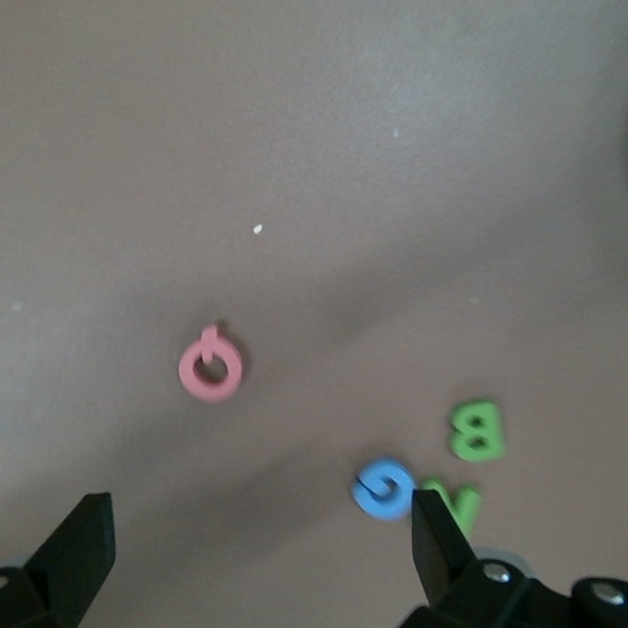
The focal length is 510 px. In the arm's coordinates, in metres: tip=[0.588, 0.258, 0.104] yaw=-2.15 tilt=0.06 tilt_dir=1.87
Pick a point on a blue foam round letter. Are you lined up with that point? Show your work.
Blue foam round letter: pixel (385, 484)
Going straight down, the gripper lands at: (282, 393)
Gap right in the image ~ 0.056 m
Gap up in the image ~ -0.052 m
Image right, in the arm's axes = (cos(yaw), sin(yaw)) = (cos(-2.15), sin(-2.15)) = (-0.547, -0.837)
Image up, in the arm's axes = (-sin(yaw), cos(yaw)) = (0.837, -0.547)
Move = gap right * image right + gap up * image up = 0.056 * (-0.547, -0.837) + (-0.052) * (0.837, -0.547) = (-0.074, -0.018) m
New position = tip + move = (0.588, 0.258) + (-0.074, -0.018) = (0.514, 0.240) m
Distance to move = sqrt((-0.074)**2 + (-0.018)**2) = 0.076 m
Lined up (within 0.02 m)? 0.076 >= 0.02, so no
